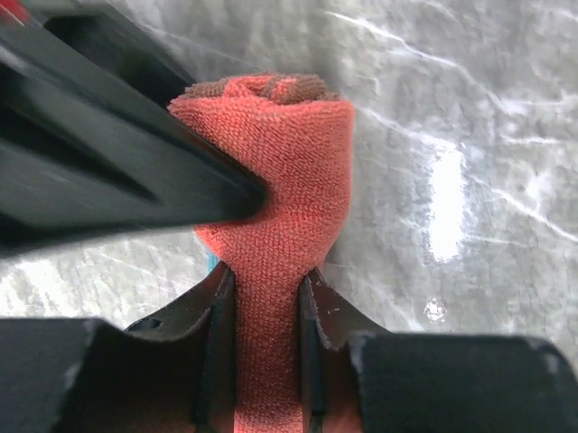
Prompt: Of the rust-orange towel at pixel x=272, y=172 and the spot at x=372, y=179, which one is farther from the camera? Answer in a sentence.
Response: Between the spot at x=372, y=179 and the rust-orange towel at pixel x=272, y=172, the one lying at greater depth is the spot at x=372, y=179.

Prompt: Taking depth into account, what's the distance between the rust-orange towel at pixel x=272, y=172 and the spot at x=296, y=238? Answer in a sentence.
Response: The spot at x=296, y=238 lies at a distance from the rust-orange towel at pixel x=272, y=172 of about 23 millimeters.

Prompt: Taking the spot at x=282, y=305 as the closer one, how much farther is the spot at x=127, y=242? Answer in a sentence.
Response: Compared with the spot at x=282, y=305, the spot at x=127, y=242 is farther from the lens by 68 millimeters.

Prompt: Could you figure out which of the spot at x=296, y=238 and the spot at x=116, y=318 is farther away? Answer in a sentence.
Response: As for the spot at x=296, y=238 and the spot at x=116, y=318, the farther away is the spot at x=116, y=318.

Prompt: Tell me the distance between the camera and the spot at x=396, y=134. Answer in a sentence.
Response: The spot at x=396, y=134 lies at roughly 145 millimeters from the camera.

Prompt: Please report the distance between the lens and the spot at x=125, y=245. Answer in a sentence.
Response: The spot at x=125, y=245 appears at a camera distance of 185 millimeters.

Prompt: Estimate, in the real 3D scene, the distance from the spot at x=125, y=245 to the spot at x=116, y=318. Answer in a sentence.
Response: The spot at x=125, y=245 and the spot at x=116, y=318 are 46 millimeters apart.

